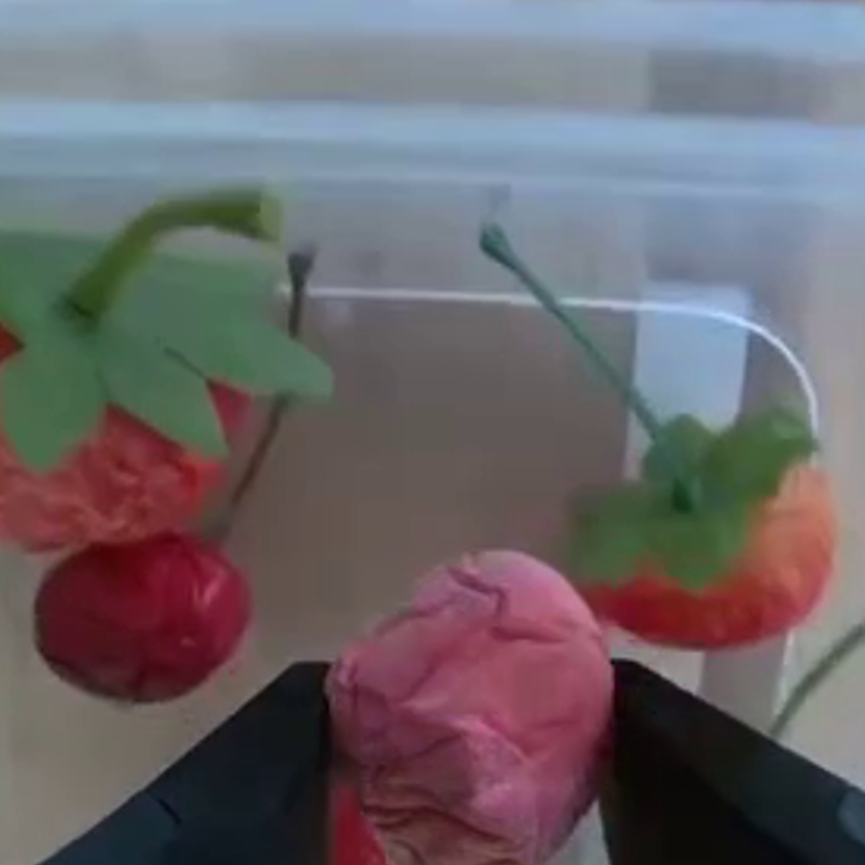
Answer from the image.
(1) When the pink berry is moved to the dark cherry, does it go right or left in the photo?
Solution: left
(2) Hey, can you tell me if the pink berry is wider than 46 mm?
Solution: No.
